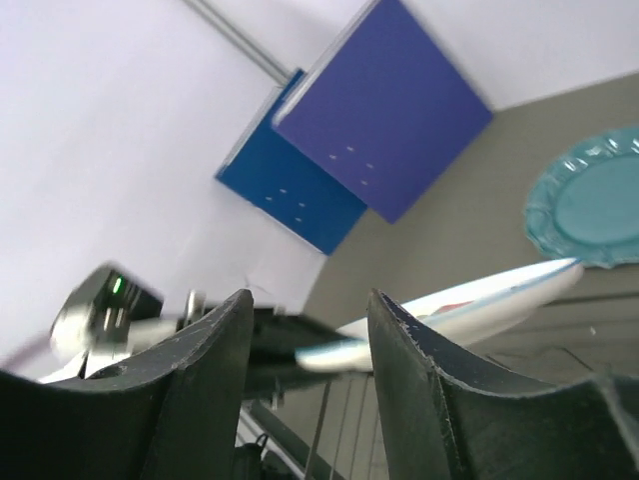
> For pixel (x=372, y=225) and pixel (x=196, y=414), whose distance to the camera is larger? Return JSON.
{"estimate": "pixel (x=372, y=225)"}
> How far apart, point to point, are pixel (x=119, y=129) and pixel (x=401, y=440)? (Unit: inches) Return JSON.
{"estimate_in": 33}
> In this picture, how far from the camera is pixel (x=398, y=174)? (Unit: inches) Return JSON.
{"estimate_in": 30}
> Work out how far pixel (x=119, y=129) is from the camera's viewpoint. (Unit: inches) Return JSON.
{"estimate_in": 31}
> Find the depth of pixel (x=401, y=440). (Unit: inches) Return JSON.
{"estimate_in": 4}
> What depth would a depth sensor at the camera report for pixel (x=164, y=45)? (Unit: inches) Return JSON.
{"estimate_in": 32}
